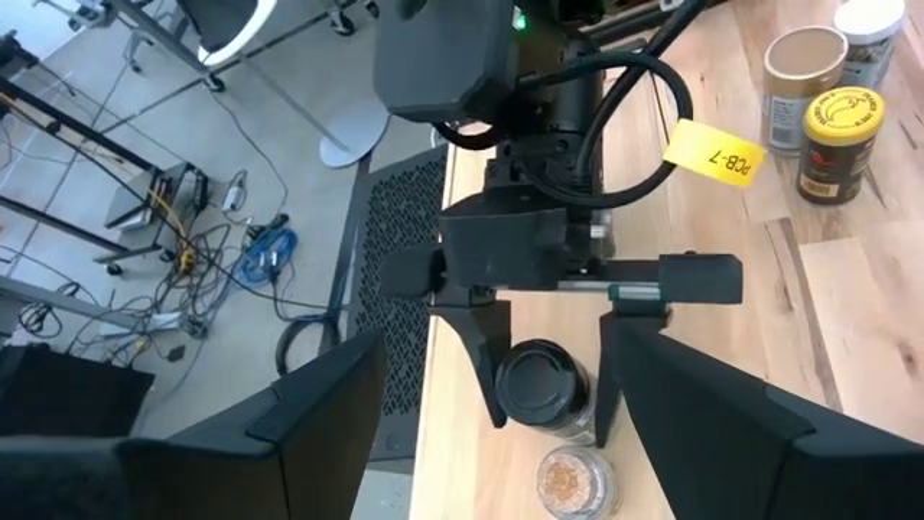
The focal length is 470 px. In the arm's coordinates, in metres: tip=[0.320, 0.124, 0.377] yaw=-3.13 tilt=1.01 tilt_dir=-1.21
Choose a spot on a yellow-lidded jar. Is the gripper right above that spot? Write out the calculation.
Yellow-lidded jar: at (845, 114)
Spot straight below the gripper: (697, 503)
Error right in the image ≈ 0.182 m
Error up in the image ≈ 0.249 m
Image right, in the arm's axes = (cos(yaw), sin(yaw)) = (cos(-3.13), sin(-3.13)) = (-1.000, -0.012)
Image up, in the arm's axes = (-sin(yaw), cos(yaw)) = (0.012, -1.000)
Move = error right × image right + error up × image up = 0.182 × (-1.000, -0.012) + 0.249 × (0.012, -1.000) = (-0.179, -0.251) m
Target = tip + move = (0.320, 0.124) + (-0.179, -0.251) = (0.141, -0.127) m
Distance to move = √((-0.179)² + (-0.251)²) = 0.308 m
Lined up (within 0.02 m)? 0.308 ≥ 0.02, so no
